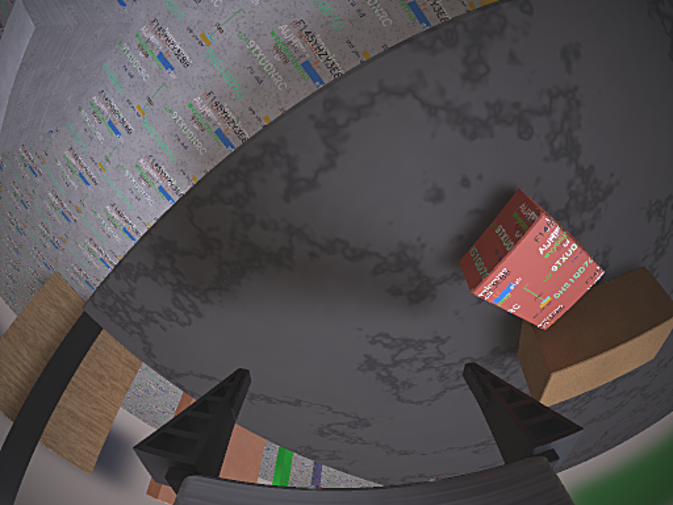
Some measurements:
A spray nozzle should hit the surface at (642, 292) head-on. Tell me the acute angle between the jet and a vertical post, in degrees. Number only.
90
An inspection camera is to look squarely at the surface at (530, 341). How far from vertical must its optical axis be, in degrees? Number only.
89
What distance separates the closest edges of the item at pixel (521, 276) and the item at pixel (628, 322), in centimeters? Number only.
0.6
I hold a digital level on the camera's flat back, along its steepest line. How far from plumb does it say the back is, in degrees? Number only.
54
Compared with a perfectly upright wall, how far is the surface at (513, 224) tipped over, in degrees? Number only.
0
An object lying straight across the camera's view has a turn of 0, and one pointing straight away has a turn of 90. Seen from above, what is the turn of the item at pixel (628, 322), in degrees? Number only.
21
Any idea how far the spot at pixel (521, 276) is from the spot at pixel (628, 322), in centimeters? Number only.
10.3
